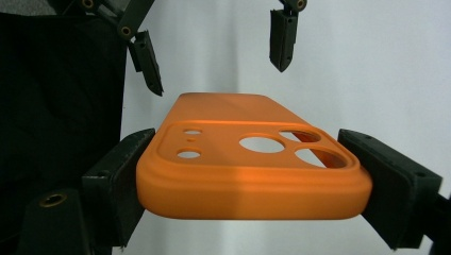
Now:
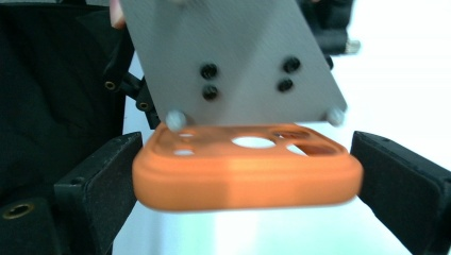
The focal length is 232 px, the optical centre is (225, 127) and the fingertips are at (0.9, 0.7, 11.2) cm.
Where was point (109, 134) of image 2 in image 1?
[105, 130]
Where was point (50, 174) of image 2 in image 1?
[48, 169]
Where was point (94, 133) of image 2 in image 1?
[91, 129]
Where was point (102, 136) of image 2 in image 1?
[99, 132]
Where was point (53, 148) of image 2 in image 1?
[51, 142]
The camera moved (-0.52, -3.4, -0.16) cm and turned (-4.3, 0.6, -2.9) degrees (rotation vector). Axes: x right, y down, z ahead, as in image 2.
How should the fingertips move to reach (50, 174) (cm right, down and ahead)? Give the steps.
Match in image 1: (48, 169)
Lens distortion: small
Corrected for the turn = (48, 169) rotated by (4.3, -0.6, 2.9) degrees = (44, 142)
Disparity in y = 142 − 174 = -32 px
Pixels from centre = 142 − 127 = 15 px
Depth = (focal length × move down − pixels from centre × move ahead) ÷ disparity = (232 × (-3.4) − 15 × (-0.16)) ÷ (-32) = (-788.8 − (-2.4)) ÷ (-32) = -786.4 ÷ (-32) = 24.6 cm
Right of the camera ≈ -18.7 cm
Down from the camera ≈ 5.1 cm
From the fingertips = (right, down, depth) − fingertips = (-18.7, 5.1, 24.6) − (0.9, 0.7, 11.2) = (-19.6, 4.4, 13.4) cm
Is that point where the fingertips would close? no
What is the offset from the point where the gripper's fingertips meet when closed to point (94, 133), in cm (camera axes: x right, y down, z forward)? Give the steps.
Match in image 1: (91, 129)
Lens distortion: small
Corrected for the turn = (91, 129) rotated by (4.3, -0.6, 2.9) degrees = (88, 105)
Disparity in y = 105 − 133 = -28 px
Pixels from centre = 105 − 127 = -22 px
Depth = (focal length × move down − pixels from centre × move ahead) ÷ disparity = (232 × (-3.4) − (-22) × (-0.16)) ÷ (-28) = (-788.8 − 3.52) ÷ (-28) = -792.32 ÷ (-28) = 28.3 cm
Right of the camera = (x − centre x) × depth ÷ focal length = (94 − 225) × 28.3 ÷ 232 = -16.0 cm
Down from the camera = (y − centre y) × depth ÷ focal length = (133 − 127) × 28.3 ÷ 232 = 0.7 cm
From the fingertips = (right, down, depth) − fingertips = (-16.0, 0.7, 28.3) − (0.9, 0.7, 11.2) = (-16.9, 0.0, 17.1) cm
Is that point where the fingertips would close? no
